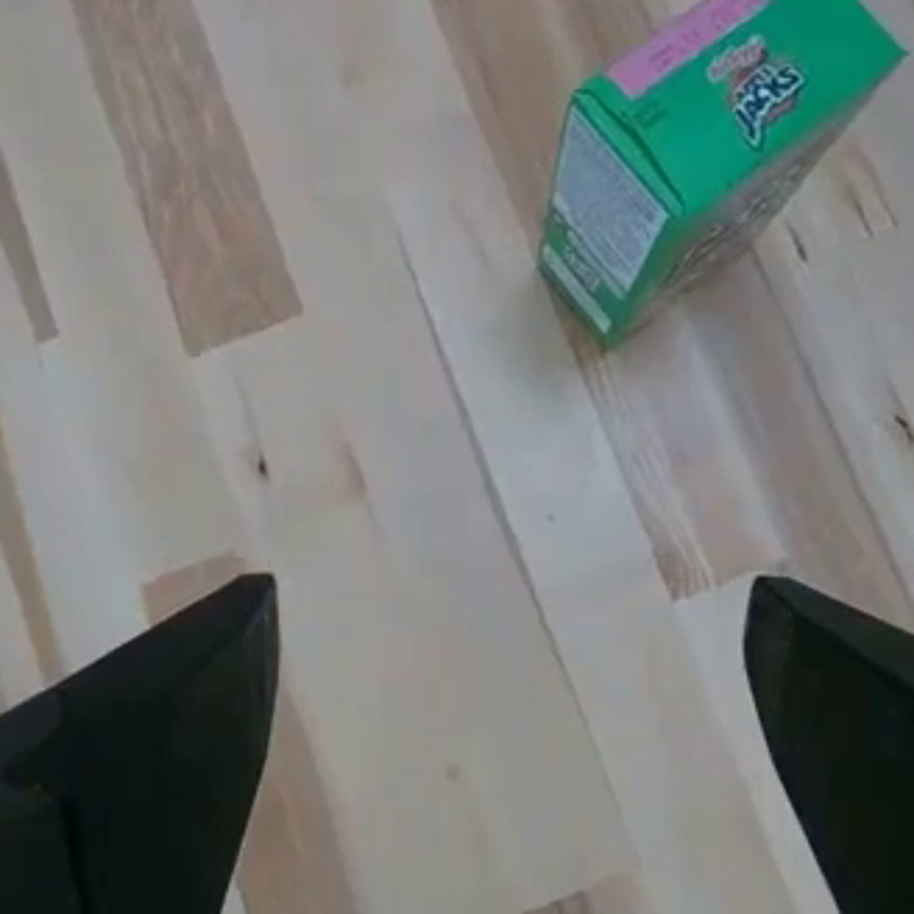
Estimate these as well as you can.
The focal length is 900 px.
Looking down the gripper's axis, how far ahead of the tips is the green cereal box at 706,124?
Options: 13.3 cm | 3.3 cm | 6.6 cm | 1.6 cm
13.3 cm
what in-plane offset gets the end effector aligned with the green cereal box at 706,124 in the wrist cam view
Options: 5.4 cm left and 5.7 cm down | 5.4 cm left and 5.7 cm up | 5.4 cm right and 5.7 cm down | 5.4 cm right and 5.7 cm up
5.4 cm right and 5.7 cm up
